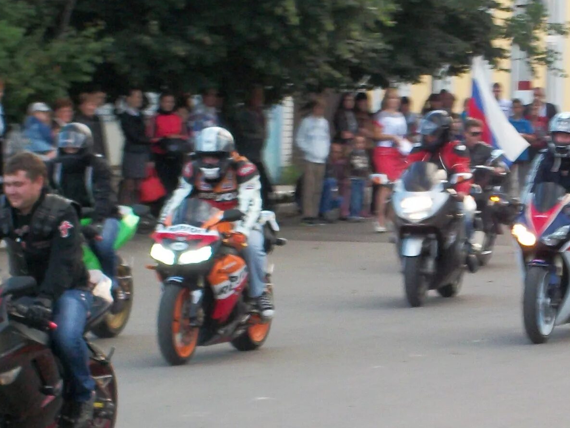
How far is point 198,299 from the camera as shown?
14.1 meters

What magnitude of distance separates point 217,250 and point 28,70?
815cm

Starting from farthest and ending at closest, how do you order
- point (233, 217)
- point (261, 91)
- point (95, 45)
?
1. point (261, 91)
2. point (95, 45)
3. point (233, 217)

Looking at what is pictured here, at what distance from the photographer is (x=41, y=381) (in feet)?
31.8

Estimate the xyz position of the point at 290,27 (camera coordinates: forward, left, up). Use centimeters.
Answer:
(2524, -7, 223)

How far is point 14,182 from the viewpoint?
9683 mm

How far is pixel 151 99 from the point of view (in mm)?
26951

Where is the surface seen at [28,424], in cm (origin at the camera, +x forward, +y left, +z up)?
(957, 115, -94)

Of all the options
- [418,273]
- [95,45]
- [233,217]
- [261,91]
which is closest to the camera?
[233,217]

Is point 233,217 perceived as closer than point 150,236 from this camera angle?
Yes

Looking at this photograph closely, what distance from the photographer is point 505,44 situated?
109 ft

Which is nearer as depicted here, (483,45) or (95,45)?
(95,45)

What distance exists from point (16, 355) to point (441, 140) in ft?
31.8

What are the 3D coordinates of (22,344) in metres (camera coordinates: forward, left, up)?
(9.48, 1.16, -0.58)

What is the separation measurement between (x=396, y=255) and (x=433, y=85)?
1706 cm

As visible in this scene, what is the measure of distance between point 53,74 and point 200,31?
323 centimetres

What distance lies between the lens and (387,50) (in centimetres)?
2918

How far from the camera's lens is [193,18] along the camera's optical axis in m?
25.3

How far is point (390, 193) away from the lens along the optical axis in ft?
91.2

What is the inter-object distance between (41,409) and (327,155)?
60.0 ft

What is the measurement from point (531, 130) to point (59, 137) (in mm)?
15902

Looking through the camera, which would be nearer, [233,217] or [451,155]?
[233,217]

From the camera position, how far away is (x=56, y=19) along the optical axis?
24.7 meters
